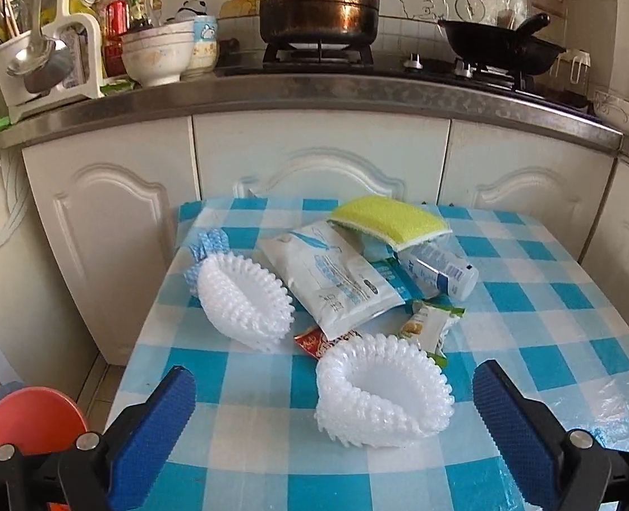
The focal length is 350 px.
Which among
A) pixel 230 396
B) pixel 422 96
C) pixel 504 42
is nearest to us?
pixel 230 396

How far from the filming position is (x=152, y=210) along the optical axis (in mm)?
567

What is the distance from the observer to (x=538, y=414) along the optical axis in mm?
70

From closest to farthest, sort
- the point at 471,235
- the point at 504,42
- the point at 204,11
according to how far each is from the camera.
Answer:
1. the point at 471,235
2. the point at 504,42
3. the point at 204,11

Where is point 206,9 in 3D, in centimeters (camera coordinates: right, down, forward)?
(-32.2, -71.5, 77.6)

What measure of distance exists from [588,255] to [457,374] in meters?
0.608

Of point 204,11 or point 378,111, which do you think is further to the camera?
point 204,11

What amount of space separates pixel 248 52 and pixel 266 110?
1.780 feet

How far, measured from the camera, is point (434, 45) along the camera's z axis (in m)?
0.839

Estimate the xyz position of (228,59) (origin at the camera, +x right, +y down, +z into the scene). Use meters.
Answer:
(-0.251, -0.558, 0.842)

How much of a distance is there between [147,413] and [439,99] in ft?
1.675

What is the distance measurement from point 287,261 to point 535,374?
268 mm

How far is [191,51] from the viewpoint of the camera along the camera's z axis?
18.79 inches

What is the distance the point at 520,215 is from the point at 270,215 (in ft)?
1.479

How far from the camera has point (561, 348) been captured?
290mm

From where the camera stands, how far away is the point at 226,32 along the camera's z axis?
2.699ft

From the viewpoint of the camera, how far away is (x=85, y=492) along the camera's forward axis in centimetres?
4.7

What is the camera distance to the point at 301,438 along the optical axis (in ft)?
0.732

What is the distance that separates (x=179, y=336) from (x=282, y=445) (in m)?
0.145

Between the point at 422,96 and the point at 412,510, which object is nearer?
the point at 412,510

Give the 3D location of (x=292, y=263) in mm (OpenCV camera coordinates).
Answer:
(-21, 7, 327)

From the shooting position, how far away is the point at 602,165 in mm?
504

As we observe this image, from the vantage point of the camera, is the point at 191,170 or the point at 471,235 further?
the point at 191,170
